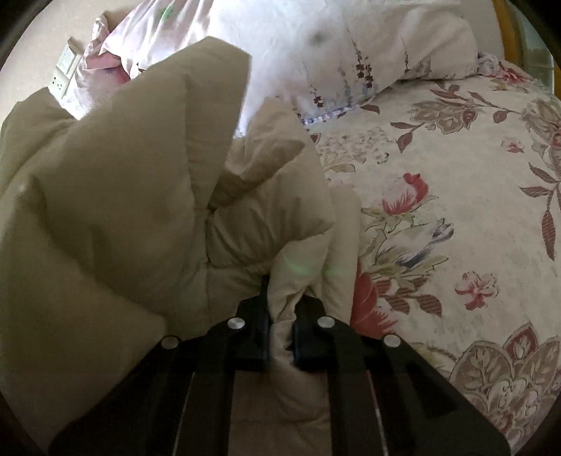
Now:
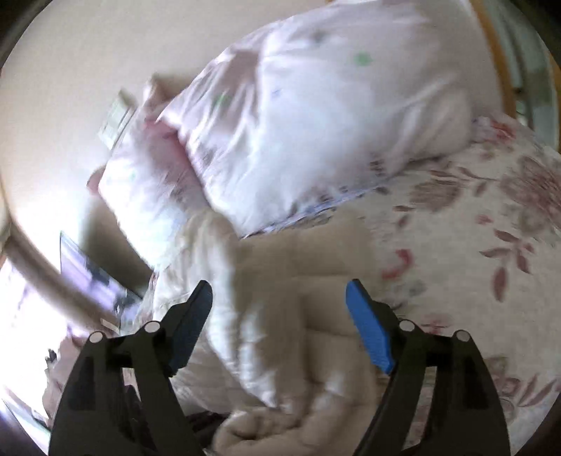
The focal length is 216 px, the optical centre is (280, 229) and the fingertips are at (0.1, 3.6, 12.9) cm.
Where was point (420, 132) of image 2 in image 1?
[422, 40]
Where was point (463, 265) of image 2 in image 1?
[500, 199]
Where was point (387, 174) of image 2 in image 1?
[378, 86]
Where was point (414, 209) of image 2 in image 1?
[418, 127]
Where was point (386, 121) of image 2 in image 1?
[380, 17]
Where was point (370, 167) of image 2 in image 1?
[357, 71]
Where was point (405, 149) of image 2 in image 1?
[404, 56]
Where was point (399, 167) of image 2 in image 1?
[394, 81]
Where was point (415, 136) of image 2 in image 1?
[416, 42]
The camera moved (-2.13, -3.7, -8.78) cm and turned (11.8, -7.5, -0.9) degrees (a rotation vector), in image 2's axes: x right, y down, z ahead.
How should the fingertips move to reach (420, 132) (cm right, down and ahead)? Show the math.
Same point in image 1: (422, 40)
Lens distortion: too large to triangulate
Depth by eye: about 22.2 cm
Right of the camera: about 18.8 cm
Down from the camera: about -13.1 cm
From the fingertips = (right, down, depth) - fingertips = (18.8, -13.1, 22.2) - (0.1, 3.6, 12.9) = (18.7, -16.7, 9.3) cm
Between the fingers? no
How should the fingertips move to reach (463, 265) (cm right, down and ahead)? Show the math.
Same point in image 1: (500, 199)
Lens distortion: too large to triangulate
Depth by eye: about 15.8 cm
Right of the camera: about 18.7 cm
Down from the camera: about 3.6 cm
From the fingertips = (right, down, depth) - fingertips = (18.7, 3.6, 15.8) - (0.1, 3.6, 12.9) = (18.6, 0.0, 2.9) cm
Between the fingers? no
